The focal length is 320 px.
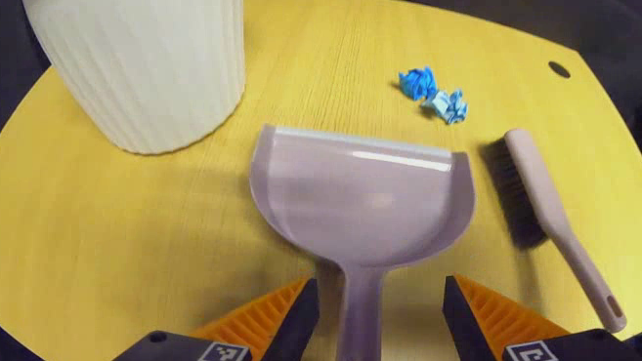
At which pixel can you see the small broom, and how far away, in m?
[541,208], 0.209 m

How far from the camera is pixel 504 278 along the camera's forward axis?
0.22m

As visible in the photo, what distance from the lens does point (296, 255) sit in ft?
0.77

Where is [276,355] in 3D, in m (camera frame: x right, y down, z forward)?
(-0.019, 0.070, 0.095)

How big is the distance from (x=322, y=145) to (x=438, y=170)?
0.345ft

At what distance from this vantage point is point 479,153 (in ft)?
0.96

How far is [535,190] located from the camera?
0.22m

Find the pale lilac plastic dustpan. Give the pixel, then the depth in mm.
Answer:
(363, 204), 253 mm

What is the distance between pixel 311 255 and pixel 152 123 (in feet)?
0.59

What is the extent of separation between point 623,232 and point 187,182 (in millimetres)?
486

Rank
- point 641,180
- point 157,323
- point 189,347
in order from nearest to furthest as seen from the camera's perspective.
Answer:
point 189,347, point 157,323, point 641,180

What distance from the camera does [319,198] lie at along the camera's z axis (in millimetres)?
253

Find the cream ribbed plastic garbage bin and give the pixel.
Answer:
(156, 34)

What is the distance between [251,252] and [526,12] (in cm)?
61.3

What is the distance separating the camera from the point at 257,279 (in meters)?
0.22

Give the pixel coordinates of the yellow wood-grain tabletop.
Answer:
(73, 239)

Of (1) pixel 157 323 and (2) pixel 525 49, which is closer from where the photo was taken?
(1) pixel 157 323

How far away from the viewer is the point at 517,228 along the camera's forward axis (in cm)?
24.5

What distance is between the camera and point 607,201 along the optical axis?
26.1 centimetres

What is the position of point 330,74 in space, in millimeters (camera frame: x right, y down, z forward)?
(8, -142, 351)

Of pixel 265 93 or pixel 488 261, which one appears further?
pixel 265 93
